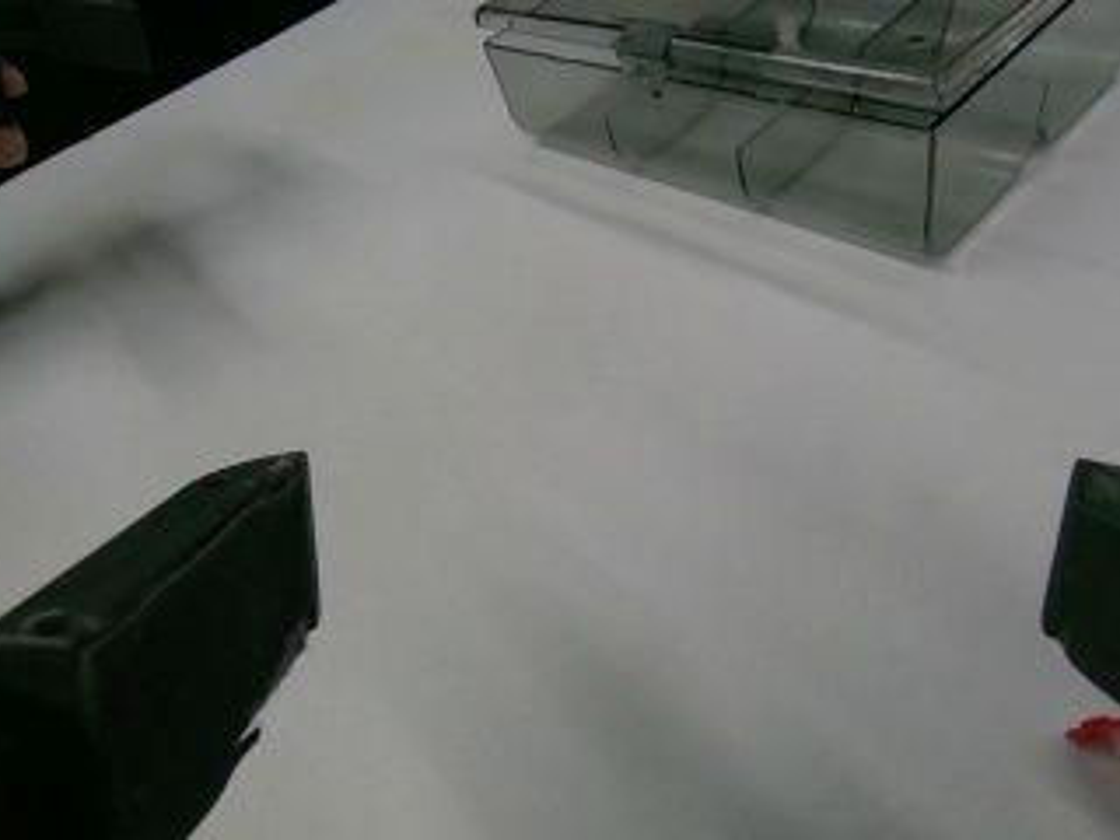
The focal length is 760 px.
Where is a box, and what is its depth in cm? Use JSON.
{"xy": [852, 113], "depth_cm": 19.1}
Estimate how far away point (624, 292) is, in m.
0.237
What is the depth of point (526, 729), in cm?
15.4
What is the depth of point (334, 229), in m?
0.318
